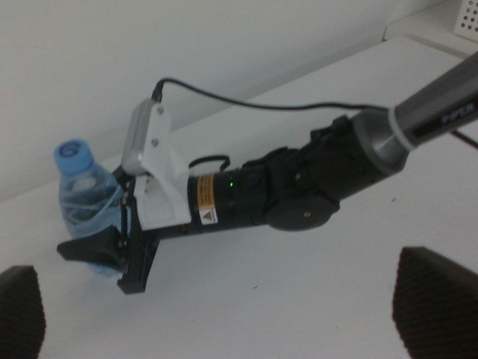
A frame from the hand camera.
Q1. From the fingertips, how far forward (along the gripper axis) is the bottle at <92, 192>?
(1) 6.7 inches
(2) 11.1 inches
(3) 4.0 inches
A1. 2

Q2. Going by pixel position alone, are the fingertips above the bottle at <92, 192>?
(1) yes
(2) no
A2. 2

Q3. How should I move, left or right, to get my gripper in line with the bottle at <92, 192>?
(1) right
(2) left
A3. 2

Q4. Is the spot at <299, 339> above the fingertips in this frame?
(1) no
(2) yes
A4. 1

